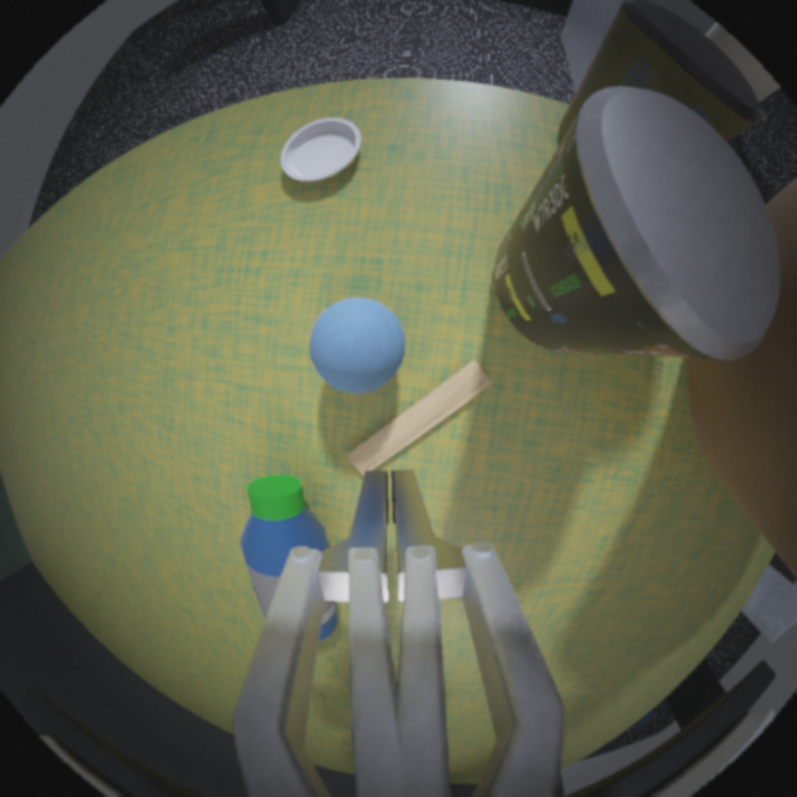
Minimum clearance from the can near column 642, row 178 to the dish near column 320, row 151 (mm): 95
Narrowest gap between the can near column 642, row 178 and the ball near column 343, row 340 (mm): 49
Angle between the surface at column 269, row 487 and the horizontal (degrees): 90
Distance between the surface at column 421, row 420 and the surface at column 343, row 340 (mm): 62
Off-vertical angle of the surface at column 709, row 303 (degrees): 90
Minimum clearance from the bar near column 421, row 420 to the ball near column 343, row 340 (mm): 21
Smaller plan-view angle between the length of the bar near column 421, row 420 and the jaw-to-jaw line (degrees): 37
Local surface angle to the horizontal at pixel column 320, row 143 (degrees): 0
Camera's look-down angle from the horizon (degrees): 79
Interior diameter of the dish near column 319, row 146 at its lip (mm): 45
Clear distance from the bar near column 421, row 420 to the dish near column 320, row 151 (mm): 130
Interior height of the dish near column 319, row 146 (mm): 6
